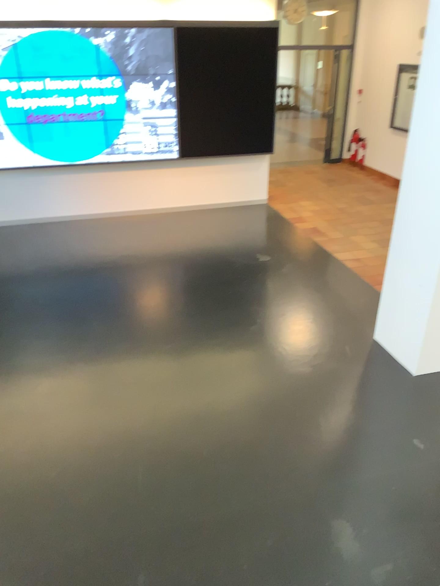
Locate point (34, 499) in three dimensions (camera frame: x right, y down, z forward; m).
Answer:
(-1.11, 1.27, 2.92)

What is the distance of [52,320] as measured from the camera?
480 cm

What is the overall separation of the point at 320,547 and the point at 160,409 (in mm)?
1495

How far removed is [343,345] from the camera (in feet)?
14.4

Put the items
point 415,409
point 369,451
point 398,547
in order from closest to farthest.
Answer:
point 398,547 < point 369,451 < point 415,409

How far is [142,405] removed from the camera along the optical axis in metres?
3.69

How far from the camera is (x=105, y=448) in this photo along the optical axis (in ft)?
10.8

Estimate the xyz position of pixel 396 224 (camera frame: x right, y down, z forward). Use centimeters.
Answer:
(146, -51, 402)

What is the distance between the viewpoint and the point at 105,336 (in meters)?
4.56

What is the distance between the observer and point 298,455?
3234 mm

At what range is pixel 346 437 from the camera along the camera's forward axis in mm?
3391

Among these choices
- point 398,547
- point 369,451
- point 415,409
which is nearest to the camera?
point 398,547

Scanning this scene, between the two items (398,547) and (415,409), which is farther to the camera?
(415,409)

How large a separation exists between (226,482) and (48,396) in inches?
63.2

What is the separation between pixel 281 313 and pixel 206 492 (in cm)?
229

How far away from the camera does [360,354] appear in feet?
14.0

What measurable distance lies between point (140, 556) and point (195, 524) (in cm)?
35

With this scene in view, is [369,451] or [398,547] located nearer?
[398,547]

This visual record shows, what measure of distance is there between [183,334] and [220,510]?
198 cm

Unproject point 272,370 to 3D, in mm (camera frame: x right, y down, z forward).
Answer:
(450, 708, 4094)

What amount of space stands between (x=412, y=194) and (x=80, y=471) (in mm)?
3155

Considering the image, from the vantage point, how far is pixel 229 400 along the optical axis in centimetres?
375
